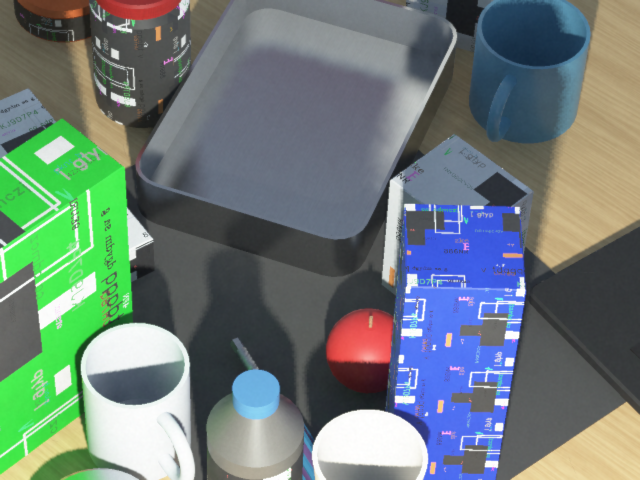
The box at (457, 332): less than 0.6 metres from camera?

no

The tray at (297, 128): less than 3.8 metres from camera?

yes

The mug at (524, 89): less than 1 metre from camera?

no

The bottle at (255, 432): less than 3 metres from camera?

yes

